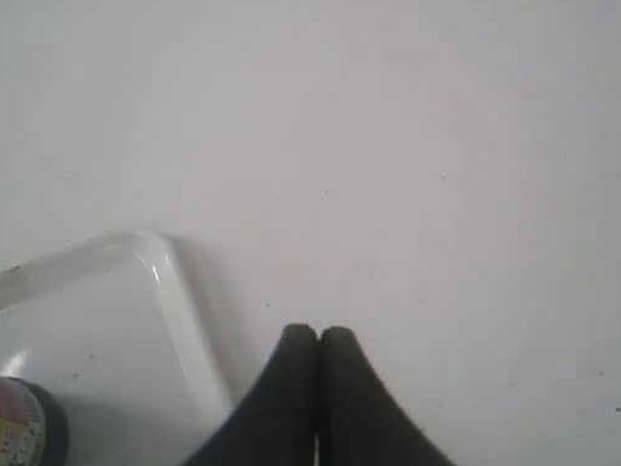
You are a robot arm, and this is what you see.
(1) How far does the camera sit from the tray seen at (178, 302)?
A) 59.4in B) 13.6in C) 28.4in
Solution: B
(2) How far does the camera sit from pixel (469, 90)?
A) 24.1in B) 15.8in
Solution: B
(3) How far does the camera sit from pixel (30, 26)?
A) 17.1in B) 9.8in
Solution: A
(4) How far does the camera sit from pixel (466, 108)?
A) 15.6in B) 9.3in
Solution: A
